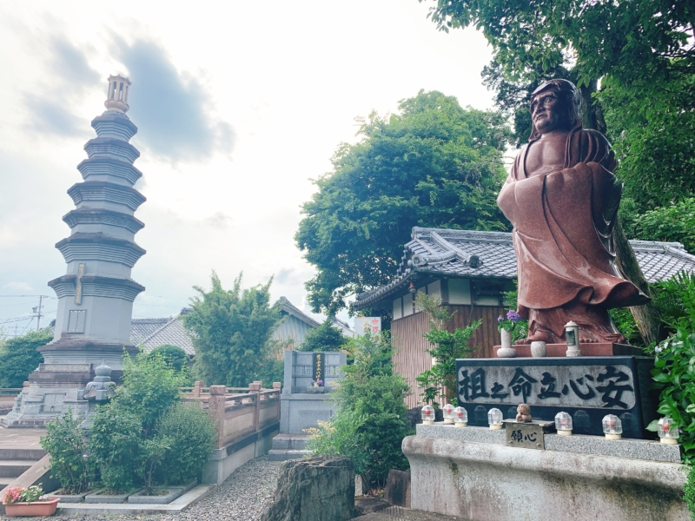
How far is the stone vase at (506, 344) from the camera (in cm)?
536.3
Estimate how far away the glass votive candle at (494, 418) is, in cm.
485.5
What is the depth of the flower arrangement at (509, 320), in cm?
564.1
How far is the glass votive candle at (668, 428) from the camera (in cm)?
370.6
